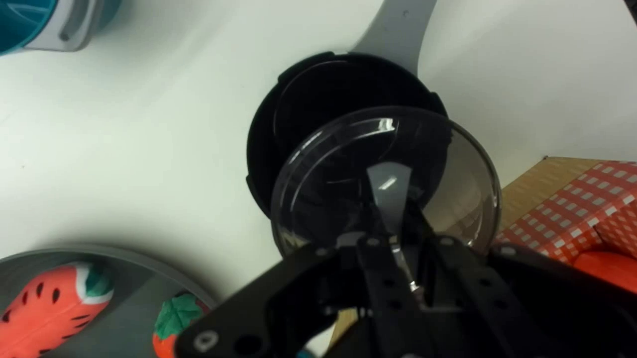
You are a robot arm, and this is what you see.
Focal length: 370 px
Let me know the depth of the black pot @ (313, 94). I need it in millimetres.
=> That's 193 mm.
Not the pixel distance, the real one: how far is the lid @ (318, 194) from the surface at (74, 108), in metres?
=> 0.208 m or so.
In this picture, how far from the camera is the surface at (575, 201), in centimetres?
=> The camera is 22.2 cm from the surface at (575, 201).
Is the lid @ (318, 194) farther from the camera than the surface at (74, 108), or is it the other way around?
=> It's the surface at (74, 108).
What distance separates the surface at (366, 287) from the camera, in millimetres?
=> Looks like 97 mm.
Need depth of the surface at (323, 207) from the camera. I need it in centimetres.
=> It's roughly 18.2 cm from the lens.
